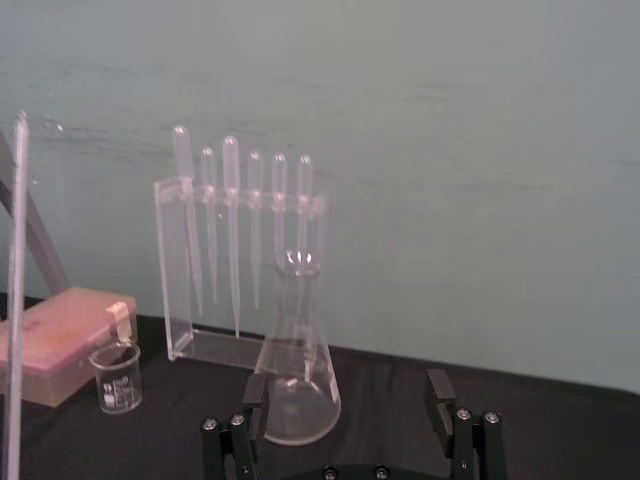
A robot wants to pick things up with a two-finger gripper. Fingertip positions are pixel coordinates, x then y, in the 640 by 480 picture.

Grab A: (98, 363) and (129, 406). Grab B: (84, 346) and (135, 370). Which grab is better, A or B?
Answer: A

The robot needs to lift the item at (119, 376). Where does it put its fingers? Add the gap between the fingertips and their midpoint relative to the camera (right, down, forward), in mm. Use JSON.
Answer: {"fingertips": [[80, 392], [154, 372]], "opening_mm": 61, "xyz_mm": [-186, 124, 355]}

